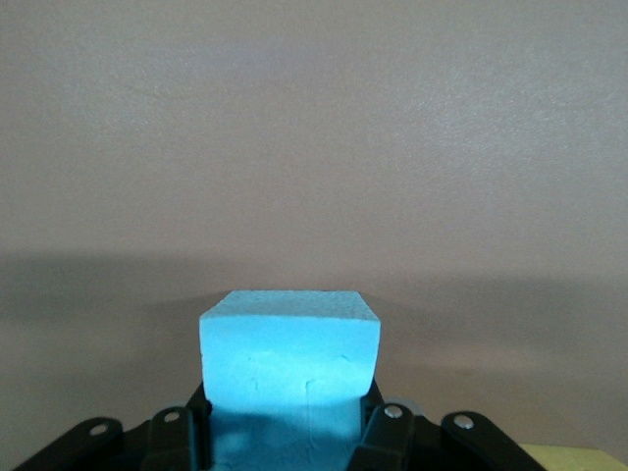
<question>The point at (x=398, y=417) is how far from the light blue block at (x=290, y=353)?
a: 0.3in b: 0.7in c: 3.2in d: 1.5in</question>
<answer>d</answer>
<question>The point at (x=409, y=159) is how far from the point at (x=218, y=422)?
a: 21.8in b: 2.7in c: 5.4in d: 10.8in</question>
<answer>c</answer>
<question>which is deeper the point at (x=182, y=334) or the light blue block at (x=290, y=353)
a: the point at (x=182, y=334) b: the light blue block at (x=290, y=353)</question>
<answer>a</answer>
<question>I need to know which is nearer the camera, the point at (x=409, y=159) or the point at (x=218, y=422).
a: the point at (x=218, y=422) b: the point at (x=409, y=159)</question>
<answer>a</answer>
